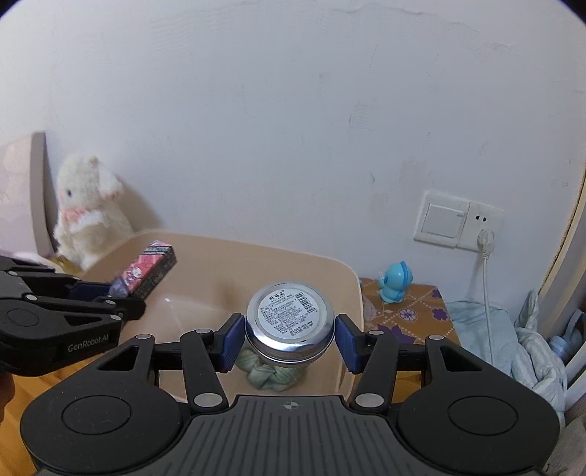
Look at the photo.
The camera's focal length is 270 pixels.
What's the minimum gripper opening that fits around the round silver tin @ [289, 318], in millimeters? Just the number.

44

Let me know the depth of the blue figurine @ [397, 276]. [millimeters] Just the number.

401

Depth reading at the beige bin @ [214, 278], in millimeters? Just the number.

357

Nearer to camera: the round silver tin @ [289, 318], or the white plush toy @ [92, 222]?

round silver tin

